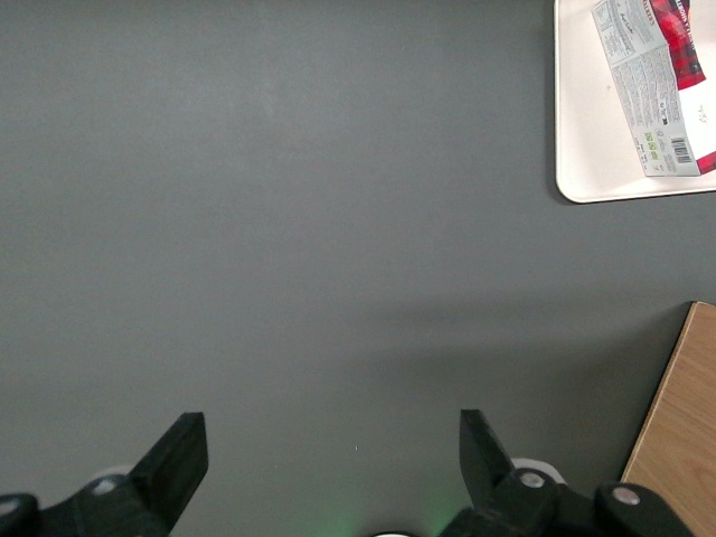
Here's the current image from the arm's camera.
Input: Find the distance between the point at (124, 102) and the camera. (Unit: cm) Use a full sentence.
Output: From the viewpoint of this photo, the point at (124, 102) is 53.0cm away.
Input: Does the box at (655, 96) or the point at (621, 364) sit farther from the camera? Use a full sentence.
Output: Of the box at (655, 96) and the point at (621, 364), the more distant from the viewpoint is the point at (621, 364).
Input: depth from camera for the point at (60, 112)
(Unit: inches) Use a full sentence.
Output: From the lens, the point at (60, 112) is about 21.0in away.
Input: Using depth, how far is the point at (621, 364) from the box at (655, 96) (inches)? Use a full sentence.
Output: Between the point at (621, 364) and the box at (655, 96), the distance is 13.5in.
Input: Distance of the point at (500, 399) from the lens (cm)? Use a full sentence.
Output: The camera is separated from the point at (500, 399) by 60.4cm.
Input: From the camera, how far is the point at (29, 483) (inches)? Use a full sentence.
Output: From the lens, the point at (29, 483) is about 25.0in away.
